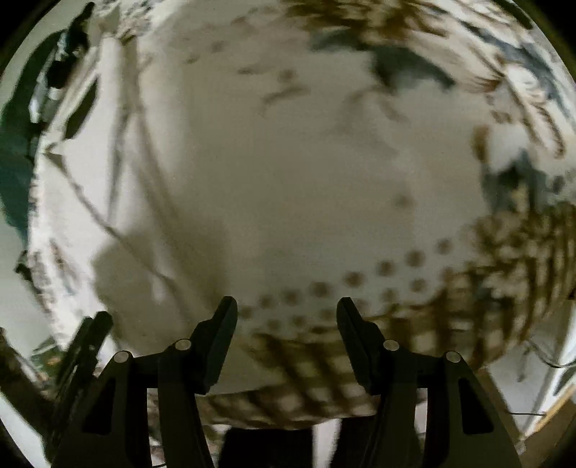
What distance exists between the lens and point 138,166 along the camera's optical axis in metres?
0.176

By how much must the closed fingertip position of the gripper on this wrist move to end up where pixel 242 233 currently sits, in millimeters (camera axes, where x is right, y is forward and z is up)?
(-33, 36, 44)

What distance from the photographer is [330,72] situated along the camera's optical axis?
0.394 feet

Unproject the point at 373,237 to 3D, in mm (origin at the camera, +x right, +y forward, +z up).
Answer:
(61, 146, 4)

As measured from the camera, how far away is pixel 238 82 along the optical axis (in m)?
0.135

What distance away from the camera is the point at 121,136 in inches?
7.03

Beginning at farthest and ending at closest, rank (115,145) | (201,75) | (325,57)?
1. (115,145)
2. (201,75)
3. (325,57)

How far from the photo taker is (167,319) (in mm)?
199

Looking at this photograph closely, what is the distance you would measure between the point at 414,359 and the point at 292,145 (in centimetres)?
14.2

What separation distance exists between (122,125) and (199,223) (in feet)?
0.547

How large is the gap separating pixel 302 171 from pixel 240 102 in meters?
0.073

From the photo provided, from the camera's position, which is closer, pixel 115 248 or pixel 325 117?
pixel 325 117

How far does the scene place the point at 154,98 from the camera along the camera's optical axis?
0.520ft

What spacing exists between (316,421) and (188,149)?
10.52 inches

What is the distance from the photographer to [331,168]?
0.465 feet

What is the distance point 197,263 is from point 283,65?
0.175 meters

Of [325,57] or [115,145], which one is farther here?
[115,145]

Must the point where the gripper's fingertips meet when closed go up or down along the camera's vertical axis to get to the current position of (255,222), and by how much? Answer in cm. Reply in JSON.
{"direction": "up", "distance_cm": 5.2}

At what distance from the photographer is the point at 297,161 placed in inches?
5.70

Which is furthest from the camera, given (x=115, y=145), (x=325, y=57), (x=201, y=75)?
(x=115, y=145)

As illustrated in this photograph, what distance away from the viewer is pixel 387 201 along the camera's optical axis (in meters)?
0.139

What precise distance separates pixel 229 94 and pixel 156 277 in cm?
18.1

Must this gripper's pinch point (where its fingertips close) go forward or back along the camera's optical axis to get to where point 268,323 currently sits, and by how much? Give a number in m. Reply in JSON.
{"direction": "forward", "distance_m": 0.047}

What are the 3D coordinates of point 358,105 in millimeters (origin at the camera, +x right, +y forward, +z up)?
(51, 127, 96)

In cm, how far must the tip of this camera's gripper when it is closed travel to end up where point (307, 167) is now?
9.1

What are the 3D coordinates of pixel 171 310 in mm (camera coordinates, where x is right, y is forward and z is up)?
(-116, 197, -68)

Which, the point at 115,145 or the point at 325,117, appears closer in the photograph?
the point at 325,117
